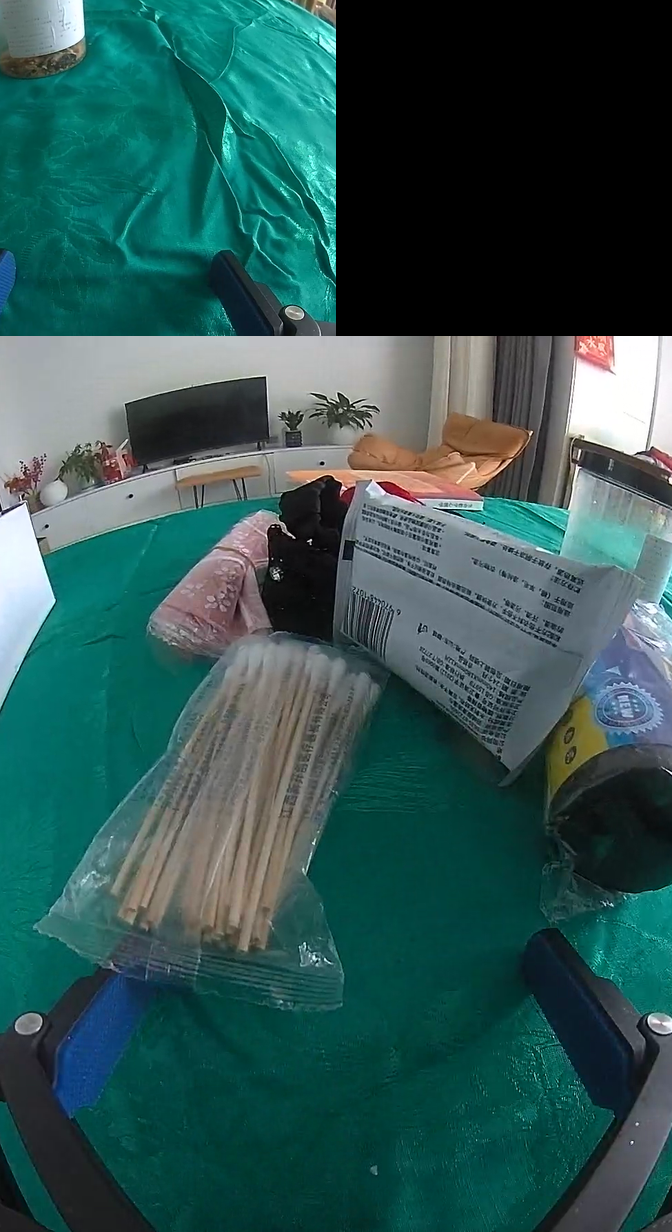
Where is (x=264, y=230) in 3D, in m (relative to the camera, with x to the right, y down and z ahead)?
(0.048, 0.030, 0.133)

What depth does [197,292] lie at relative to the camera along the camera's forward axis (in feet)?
0.360

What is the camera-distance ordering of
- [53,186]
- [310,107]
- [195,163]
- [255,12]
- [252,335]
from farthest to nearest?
[255,12] > [310,107] > [195,163] > [53,186] > [252,335]

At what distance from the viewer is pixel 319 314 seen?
0.109 m

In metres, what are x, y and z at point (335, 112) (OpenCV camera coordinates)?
(0.160, -0.052, 0.232)

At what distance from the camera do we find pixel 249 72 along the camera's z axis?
0.244 m

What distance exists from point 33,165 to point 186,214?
8.4 centimetres

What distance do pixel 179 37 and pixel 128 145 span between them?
0.172 meters

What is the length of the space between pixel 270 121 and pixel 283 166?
4.5 cm

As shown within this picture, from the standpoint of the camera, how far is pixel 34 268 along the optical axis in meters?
0.104

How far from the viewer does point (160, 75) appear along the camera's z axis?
0.709ft

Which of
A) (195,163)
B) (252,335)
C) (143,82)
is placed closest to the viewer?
(252,335)

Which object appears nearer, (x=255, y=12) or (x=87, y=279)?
(x=87, y=279)

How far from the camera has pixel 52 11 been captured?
168 millimetres

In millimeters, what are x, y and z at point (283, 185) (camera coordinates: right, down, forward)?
(68, 9, 156)

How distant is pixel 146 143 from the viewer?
16.3 centimetres

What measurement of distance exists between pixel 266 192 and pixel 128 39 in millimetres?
197

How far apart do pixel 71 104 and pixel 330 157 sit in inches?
7.38

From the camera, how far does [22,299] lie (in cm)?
9.4

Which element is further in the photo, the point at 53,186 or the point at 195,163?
the point at 195,163

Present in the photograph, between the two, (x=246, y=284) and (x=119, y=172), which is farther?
(x=119, y=172)

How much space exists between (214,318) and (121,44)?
0.237m

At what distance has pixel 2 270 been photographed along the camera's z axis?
0.088 metres
